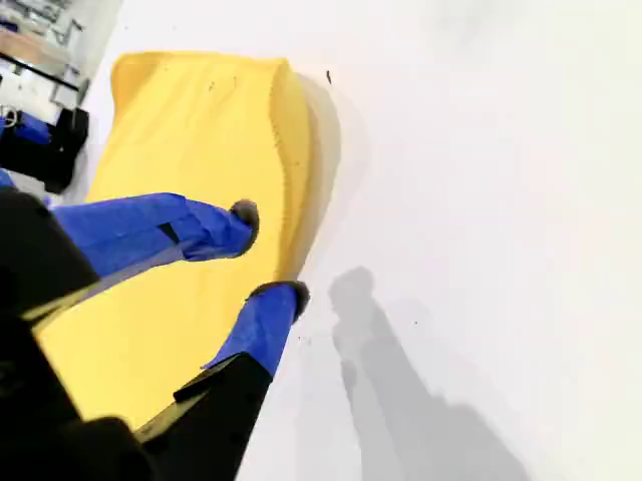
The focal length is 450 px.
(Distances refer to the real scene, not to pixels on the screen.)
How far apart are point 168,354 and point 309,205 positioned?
112mm

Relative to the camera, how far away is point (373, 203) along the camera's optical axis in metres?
0.164

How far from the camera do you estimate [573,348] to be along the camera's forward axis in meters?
0.107

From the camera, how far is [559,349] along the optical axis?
0.358ft

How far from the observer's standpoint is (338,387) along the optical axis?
154mm

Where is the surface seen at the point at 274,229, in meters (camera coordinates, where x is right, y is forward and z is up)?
(-0.022, 0.193, 0.004)

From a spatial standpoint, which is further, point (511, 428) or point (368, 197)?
point (368, 197)

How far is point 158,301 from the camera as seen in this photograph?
0.833 ft

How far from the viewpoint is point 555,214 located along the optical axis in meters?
0.117

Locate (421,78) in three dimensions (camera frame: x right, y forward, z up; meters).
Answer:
(0.035, 0.164, 0.058)

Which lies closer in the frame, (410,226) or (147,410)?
(410,226)

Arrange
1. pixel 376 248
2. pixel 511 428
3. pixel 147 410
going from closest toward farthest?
pixel 511 428 → pixel 376 248 → pixel 147 410

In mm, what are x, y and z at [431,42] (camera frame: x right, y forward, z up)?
(39, 164, 71)

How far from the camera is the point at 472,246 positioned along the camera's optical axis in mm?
131

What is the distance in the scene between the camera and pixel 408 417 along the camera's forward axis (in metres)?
0.130

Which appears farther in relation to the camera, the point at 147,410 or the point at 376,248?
the point at 147,410

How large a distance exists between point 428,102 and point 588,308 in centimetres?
8.6

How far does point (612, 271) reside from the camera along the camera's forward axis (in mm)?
105

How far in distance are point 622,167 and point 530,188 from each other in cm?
2.2

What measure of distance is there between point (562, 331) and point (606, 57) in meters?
0.072

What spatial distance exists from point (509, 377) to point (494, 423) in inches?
0.48

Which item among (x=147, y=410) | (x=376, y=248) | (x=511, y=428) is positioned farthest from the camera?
(x=147, y=410)

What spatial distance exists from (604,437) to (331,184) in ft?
0.402
